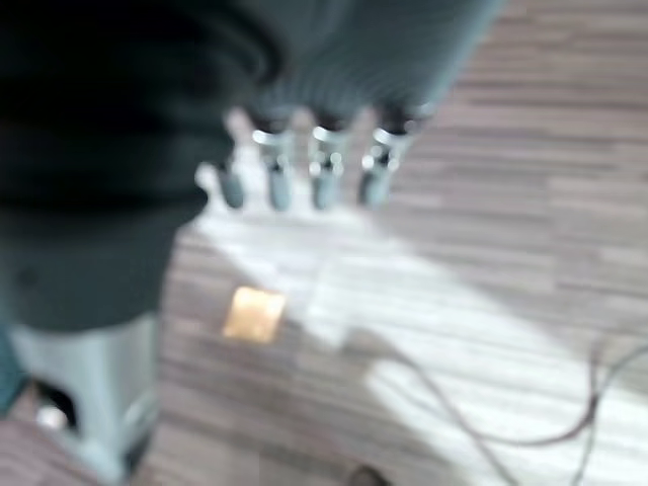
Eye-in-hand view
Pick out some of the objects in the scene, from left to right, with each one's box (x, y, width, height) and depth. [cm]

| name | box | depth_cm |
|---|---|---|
| yellow square block | [223, 288, 64, 55] | 51.9 |
| black cable | [570, 344, 78, 142] | 38.5 |

